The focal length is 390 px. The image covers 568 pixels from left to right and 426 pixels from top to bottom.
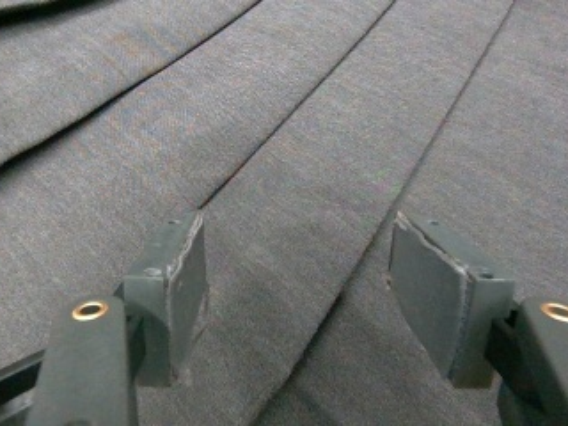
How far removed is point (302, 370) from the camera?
4.44 inches

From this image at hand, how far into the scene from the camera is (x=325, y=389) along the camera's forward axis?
0.362ft

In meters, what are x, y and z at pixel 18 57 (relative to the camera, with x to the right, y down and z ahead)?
(-0.117, -0.068, 0.162)

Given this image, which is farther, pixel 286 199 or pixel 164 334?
pixel 286 199

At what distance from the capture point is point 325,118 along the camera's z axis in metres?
0.155

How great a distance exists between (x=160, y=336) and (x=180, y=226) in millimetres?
25

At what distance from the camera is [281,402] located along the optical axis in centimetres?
10.9

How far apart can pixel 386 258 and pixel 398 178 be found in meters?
0.031

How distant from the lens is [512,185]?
142 mm

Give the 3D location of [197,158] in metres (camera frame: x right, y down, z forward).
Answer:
(-0.033, -0.020, 0.145)

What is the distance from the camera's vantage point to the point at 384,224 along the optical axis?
0.134 m

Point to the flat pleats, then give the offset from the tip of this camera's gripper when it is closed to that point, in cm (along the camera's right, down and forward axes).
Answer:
(288, 134), offset (-0.1, -3.7, 3.9)

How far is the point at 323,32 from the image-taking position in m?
0.177

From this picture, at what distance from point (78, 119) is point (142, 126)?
0.086 feet

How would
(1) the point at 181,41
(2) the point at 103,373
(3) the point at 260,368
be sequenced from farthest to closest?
(1) the point at 181,41, (3) the point at 260,368, (2) the point at 103,373

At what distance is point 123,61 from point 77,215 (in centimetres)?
7.6

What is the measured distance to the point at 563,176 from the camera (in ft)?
0.471

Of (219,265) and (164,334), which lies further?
(219,265)
